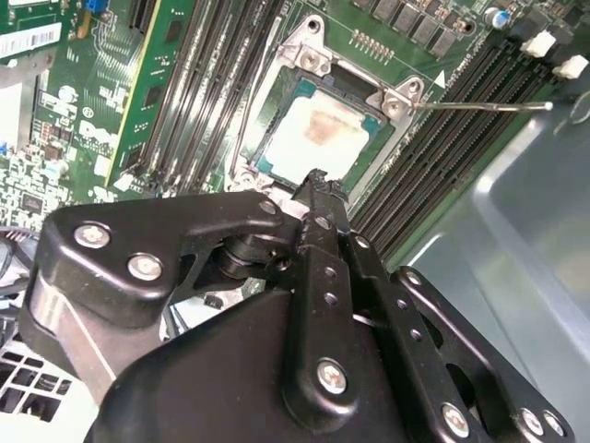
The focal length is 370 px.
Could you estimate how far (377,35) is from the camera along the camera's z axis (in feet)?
0.535

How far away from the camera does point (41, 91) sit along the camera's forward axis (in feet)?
0.587

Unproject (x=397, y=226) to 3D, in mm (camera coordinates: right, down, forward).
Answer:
(63, 4, 222)

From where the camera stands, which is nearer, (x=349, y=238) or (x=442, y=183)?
(x=349, y=238)

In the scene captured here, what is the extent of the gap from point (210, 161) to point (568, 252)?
0.559 feet

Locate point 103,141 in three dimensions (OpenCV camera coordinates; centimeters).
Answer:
(-10.1, -4.2, 19.4)

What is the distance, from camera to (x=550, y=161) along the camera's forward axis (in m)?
0.171

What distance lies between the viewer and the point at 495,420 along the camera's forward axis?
0.276ft

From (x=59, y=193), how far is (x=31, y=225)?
1.40 inches

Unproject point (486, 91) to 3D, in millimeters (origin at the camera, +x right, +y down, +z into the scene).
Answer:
(93, -62, 175)

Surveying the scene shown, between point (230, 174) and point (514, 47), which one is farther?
point (230, 174)

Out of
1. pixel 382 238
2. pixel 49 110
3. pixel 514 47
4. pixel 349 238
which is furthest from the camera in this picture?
pixel 382 238

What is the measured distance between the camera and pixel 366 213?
0.216 metres

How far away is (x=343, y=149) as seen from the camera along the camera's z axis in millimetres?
187

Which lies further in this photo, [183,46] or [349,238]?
[183,46]

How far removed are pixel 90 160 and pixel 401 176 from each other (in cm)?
17.2

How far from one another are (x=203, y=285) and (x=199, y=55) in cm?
11.4

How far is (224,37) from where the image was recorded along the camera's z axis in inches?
6.42

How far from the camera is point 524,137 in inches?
7.45

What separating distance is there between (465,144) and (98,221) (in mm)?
180

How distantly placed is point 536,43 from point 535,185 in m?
0.063

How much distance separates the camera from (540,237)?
0.160 meters

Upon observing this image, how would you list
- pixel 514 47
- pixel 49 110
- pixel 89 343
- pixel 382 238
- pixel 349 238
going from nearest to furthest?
pixel 89 343
pixel 349 238
pixel 514 47
pixel 49 110
pixel 382 238
